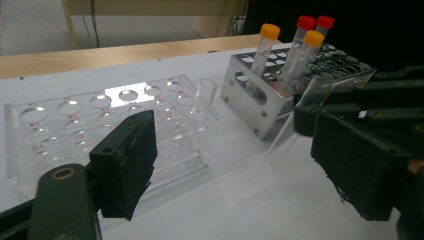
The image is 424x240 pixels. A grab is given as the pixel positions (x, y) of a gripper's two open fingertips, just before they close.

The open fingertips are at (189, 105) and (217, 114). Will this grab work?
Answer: Yes

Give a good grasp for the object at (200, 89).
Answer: [[182, 107], [221, 115]]

